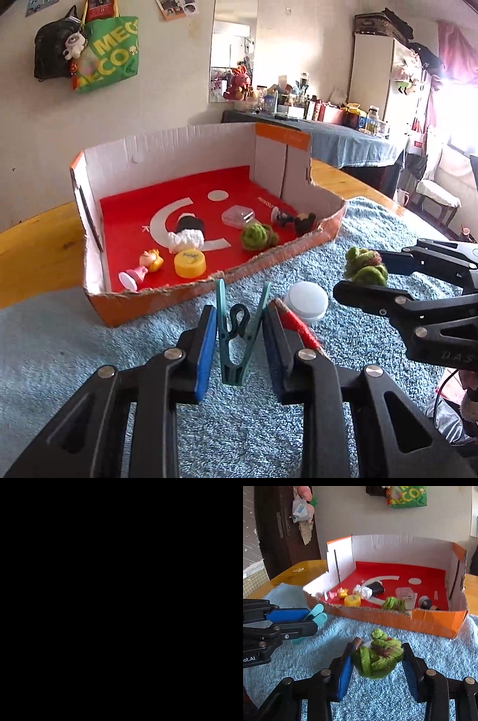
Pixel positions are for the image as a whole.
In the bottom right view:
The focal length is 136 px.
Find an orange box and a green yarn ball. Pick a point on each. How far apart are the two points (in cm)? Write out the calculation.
Orange box: at (433, 621), depth ≈ 14.9 cm
Green yarn ball: at (378, 658), depth ≈ 10.2 cm
Offset across the image ≈ 7.0 cm
Depth offset = 14.9 − 10.2 = 4.7 cm
Total distance = √(offset across the image² + depth offset²) = √(7.0² + 4.7²) = 8.4 cm
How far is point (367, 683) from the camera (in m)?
0.131
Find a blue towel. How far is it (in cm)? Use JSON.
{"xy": [476, 647], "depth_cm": 14.4}
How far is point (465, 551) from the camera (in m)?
0.146
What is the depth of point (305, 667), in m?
0.147
